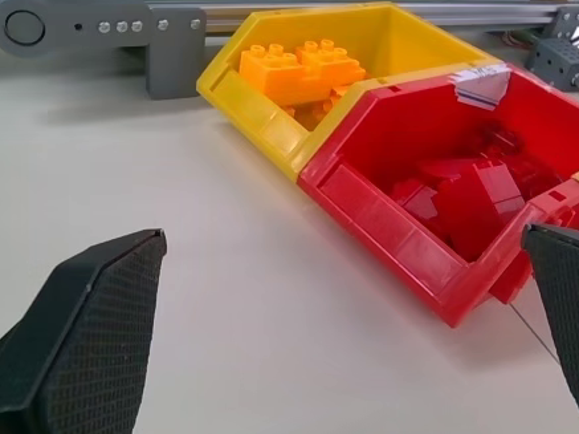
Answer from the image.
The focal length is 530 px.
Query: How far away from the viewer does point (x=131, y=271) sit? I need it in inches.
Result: 3.3 in.
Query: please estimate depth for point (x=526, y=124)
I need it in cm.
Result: 34.8 cm.
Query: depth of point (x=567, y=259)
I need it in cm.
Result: 8.7 cm.
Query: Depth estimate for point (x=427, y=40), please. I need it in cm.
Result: 39.0 cm.
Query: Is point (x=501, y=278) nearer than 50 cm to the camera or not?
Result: Yep.
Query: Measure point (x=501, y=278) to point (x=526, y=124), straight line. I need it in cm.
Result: 13.8 cm.
